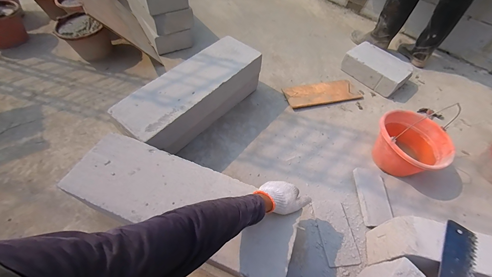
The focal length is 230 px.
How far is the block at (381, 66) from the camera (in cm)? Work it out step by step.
Opposite edges: (349, 50), (403, 84)
Physical size ≈ 33.4 cm
Apparent size = sqrt((403 - 349)^2 + (84 - 50)^2) = 64 px
Distance from the camera = focal length * physical size / apparent size = 230 * 33.4 / 64 = 120.0 cm
